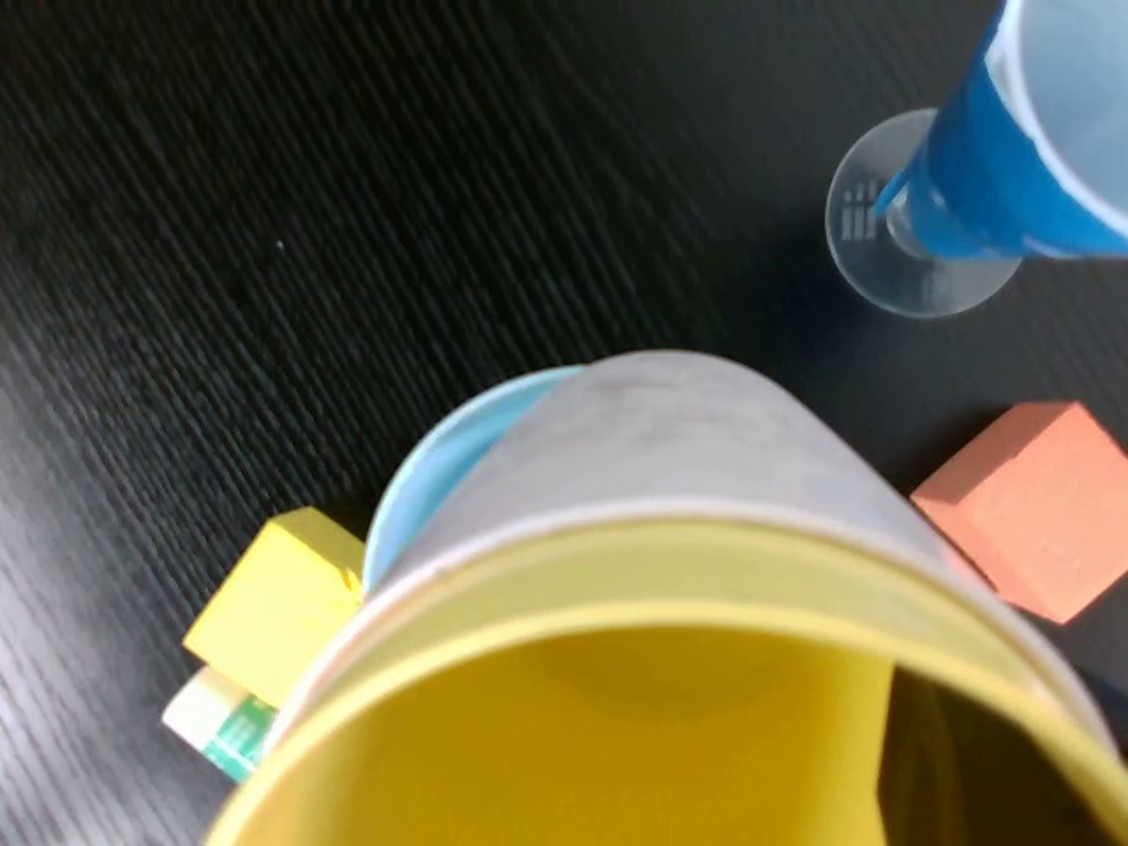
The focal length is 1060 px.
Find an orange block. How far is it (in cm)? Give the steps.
Position in the image: (1031, 497)
Edges: (981, 434), (1112, 582)
Apparent size = sqrt((1112 - 981)^2 + (582 - 434)^2) = 198 px
Real size ≈ 4.6 cm
Distance = focal length * real size / apparent size = 1060 * 4.6 / 198 = 24.6 cm
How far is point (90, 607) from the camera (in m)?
0.29
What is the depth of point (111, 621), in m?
0.29
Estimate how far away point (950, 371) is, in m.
0.28
